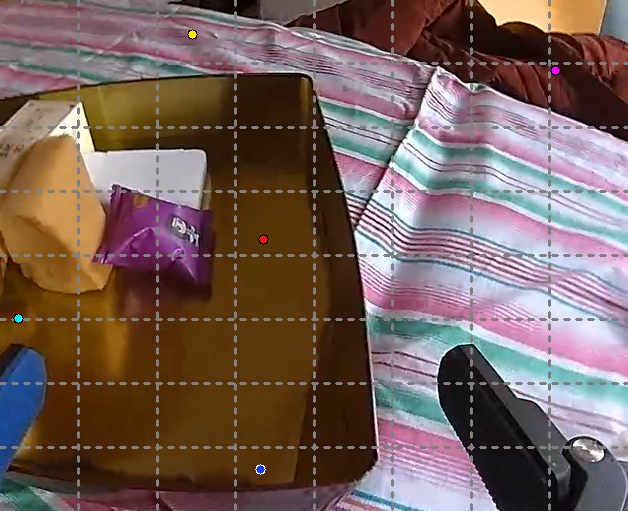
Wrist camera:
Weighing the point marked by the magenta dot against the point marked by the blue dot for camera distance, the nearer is the point marked by the blue dot.
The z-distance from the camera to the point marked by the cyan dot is 23.7 centimeters.
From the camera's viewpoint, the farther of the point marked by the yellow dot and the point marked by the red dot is the point marked by the yellow dot.
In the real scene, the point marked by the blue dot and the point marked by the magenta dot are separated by 53.7 centimeters, point to point.
